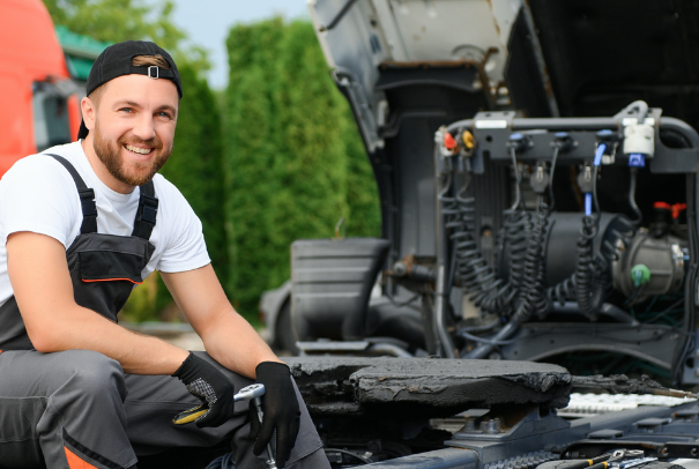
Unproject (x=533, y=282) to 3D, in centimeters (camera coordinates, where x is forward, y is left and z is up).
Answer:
(528, -73, -19)

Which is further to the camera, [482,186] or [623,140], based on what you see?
[482,186]

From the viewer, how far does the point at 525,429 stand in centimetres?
344

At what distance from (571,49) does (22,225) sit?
3.88 m

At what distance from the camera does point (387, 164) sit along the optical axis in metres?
6.39

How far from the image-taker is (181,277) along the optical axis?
341 centimetres

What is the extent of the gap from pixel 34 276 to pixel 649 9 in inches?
155

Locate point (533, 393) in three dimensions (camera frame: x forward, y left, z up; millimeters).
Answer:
(3409, -474, -410)

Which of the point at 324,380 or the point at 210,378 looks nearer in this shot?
the point at 210,378

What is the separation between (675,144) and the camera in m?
5.77

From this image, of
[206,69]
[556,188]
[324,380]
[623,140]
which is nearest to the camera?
[324,380]

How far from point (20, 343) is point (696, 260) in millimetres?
3045

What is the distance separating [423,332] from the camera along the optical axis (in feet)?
20.5

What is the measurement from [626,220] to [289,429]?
2888 mm

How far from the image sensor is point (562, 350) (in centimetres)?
542

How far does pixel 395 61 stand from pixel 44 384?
3660 millimetres

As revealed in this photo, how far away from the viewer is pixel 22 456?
2.84m

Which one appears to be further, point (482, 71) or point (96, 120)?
point (482, 71)

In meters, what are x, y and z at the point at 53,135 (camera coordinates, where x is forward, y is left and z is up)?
(9.66, 2.17, 0.72)

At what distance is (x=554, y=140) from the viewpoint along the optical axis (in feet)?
17.3

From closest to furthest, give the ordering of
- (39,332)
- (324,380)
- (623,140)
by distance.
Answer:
(39,332) < (324,380) < (623,140)

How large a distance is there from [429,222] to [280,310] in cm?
227

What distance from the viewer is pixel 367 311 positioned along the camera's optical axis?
20.0ft
